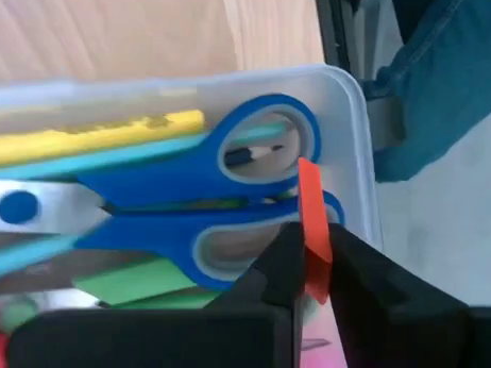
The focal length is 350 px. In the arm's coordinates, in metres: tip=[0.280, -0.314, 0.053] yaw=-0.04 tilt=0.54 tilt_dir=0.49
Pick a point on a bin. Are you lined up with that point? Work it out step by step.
Bin: at (351, 134)
Where the gripper would land: (278, 223)
Gap right in the image ~ 0.031 m
Gap up in the image ~ 0.035 m
Image right, in the arm's axes = (cos(yaw), sin(yaw)) = (cos(-0.04), sin(-0.04)) = (0.999, -0.040)
Image up, in the arm's axes = (-sin(yaw), cos(yaw)) = (0.040, 0.999)
Move = gap right * image right + gap up * image up = 0.031 * (0.999, -0.040) + 0.035 * (0.040, 0.999) = (0.032, 0.034) m
Goal = tip + move = (0.280, -0.314) + (0.032, 0.034) = (0.312, -0.280) m
Length of the move = sqrt(0.032**2 + 0.034**2) = 0.047 m
Lined up (within 0.02 m)? 0.047 >= 0.02, so no
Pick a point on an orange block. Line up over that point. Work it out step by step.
Orange block: at (309, 228)
Where the gripper would land: (278, 223)
Gap right in the image ~ -0.007 m (as if seen from straight overhead; perspective puts the point's pixel right of the landing spot)
Gap up in the image ~ 0.007 m
Image right, in the arm's axes = (cos(yaw), sin(yaw)) = (cos(-0.04), sin(-0.04)) = (0.999, -0.040)
Image up, in the arm's axes = (-sin(yaw), cos(yaw)) = (0.040, 0.999)
Move = gap right * image right + gap up * image up = -0.007 * (0.999, -0.040) + 0.007 * (0.040, 0.999) = (-0.007, 0.007) m
Goal = tip + move = (0.280, -0.314) + (-0.007, 0.007) = (0.273, -0.307) m
Length of the move = sqrt((-0.007)**2 + 0.007**2) = 0.010 m
Lined up before moving (within 0.02 m)? 0.010 < 0.02, so yes
